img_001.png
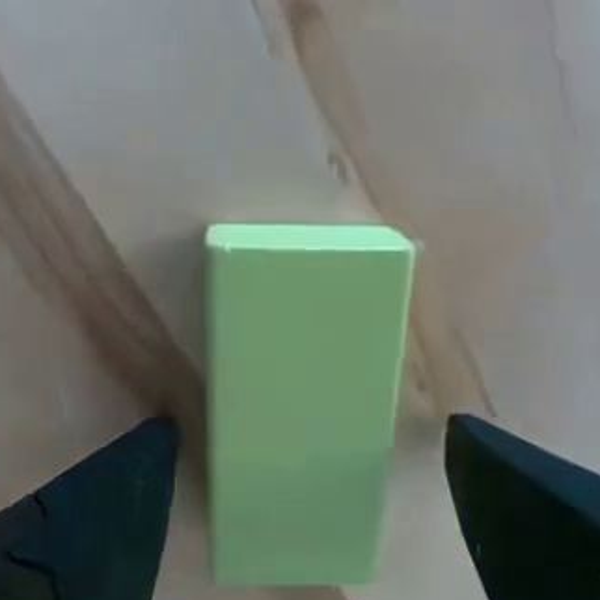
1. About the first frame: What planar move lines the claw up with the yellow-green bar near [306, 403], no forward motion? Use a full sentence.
Lining the jaws up with the yellow-green bar near [306, 403] requires a translation of 0.003m left and 0.014m up.
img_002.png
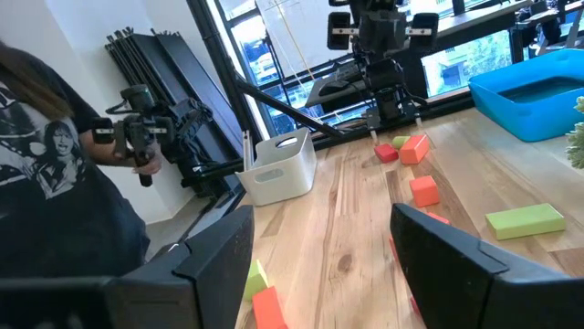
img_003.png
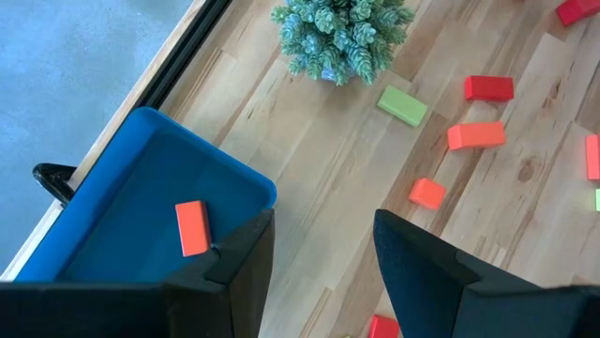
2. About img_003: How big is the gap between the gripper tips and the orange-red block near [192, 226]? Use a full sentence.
Distance from the claw tips to the orange-red block near [192, 226] is estimated at 0.284m.
